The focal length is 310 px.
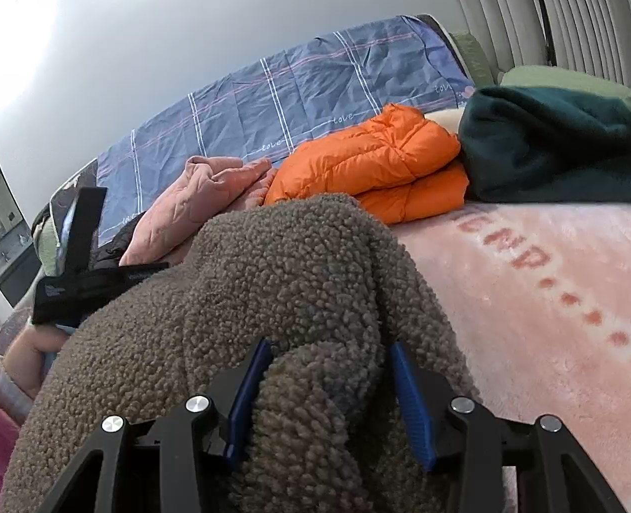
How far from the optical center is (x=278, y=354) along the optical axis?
0.102m

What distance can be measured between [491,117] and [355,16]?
1.140 m

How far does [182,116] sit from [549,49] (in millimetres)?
1420

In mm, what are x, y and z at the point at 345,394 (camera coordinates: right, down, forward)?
(9, 43, 90)

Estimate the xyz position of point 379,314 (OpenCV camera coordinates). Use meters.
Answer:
(0.025, 0.023, 0.121)

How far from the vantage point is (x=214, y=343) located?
0.361 feet

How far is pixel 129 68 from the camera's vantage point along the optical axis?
1.041 meters

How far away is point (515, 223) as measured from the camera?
0.782 ft

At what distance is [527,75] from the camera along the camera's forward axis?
73.0cm

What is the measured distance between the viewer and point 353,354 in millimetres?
100

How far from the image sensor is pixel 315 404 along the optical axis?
80 mm

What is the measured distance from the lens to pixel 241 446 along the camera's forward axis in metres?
0.068

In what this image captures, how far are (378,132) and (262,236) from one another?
279 mm

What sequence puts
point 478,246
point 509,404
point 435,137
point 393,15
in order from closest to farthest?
point 509,404
point 478,246
point 435,137
point 393,15

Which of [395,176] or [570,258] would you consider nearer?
[570,258]

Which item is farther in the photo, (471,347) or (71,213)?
(71,213)

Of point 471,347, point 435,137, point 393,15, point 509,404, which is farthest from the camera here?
point 393,15

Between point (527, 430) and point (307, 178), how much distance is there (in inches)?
11.72

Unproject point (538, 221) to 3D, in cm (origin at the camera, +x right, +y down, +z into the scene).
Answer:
(19.9, -3.5, 22.6)

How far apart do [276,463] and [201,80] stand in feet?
4.591

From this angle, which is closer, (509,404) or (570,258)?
(509,404)

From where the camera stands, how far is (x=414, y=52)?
3.076 ft

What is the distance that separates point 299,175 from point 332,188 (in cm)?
4.2
